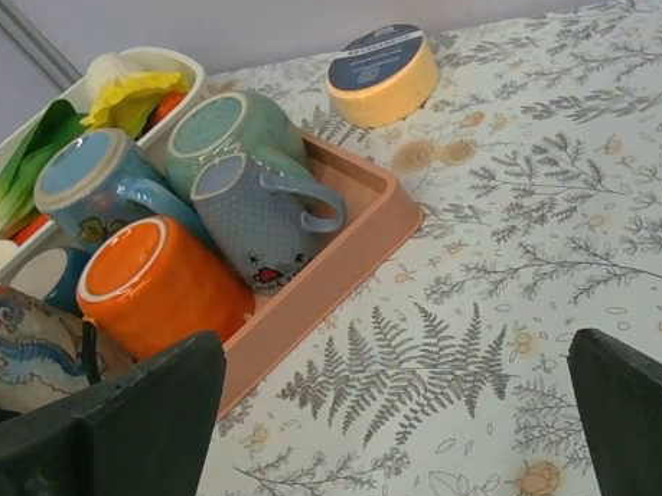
If the arm picks up the blue mug at (48, 277) and sets it down on the orange mug at (162, 291), is its sideways motion in the image leftward?
No.
If this photo were rotated 180 degrees, would the base-up blue-patterned mug at (268, 234) end up to the left or right of the blue mug at (48, 277)?
Left.
